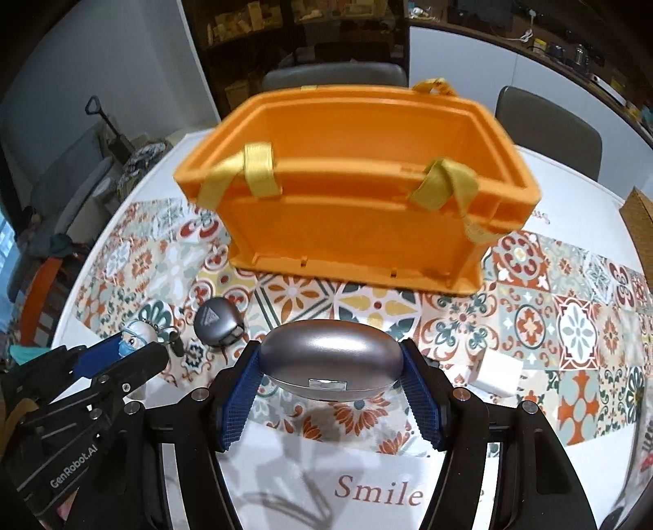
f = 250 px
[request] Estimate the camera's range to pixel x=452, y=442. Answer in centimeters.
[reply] Estimated at 5.5 cm.
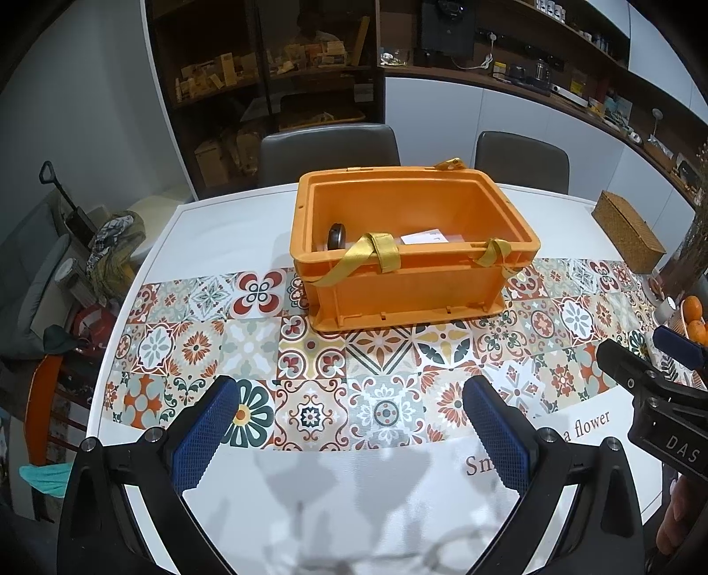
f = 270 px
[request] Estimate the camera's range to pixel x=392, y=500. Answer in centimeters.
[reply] Estimated at 24.2 cm.
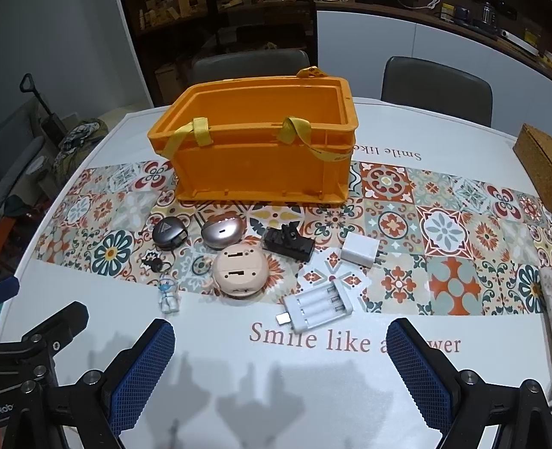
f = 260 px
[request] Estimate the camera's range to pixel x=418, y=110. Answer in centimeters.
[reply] Estimated at 61.7 cm.
